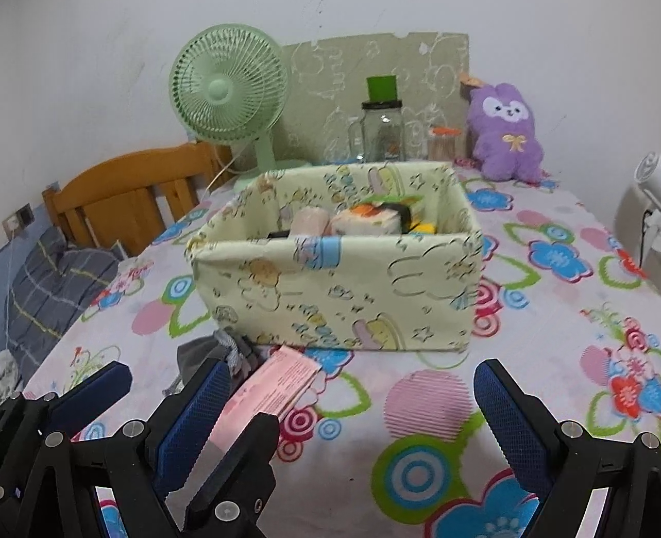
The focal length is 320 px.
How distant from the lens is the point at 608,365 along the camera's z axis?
0.542 feet

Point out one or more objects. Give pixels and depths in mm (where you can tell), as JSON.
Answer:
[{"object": "crumpled grey sock", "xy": [199, 354]}, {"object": "pink tissue pack", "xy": [277, 385], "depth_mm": 207}, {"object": "yellow-green fabric basket", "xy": [344, 292], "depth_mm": 197}]

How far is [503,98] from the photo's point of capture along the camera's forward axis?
47.6 centimetres

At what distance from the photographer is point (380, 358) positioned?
0.222 meters

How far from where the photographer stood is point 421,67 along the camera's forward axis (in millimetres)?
534

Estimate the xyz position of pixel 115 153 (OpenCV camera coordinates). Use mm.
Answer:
(-667, -353, 764)

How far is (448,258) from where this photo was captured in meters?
0.168

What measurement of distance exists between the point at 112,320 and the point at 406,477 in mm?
353

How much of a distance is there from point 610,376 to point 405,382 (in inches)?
6.46

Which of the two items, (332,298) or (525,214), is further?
(525,214)

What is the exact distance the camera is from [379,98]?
18.77 inches

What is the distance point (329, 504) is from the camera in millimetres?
140

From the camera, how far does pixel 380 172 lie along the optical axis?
296 mm

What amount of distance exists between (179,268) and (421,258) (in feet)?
1.071

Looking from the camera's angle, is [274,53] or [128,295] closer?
[128,295]

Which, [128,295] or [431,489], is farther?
[128,295]

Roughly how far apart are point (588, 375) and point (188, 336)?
340 mm

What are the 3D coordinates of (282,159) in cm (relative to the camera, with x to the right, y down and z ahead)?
(-11.6, -25.6, 71.2)
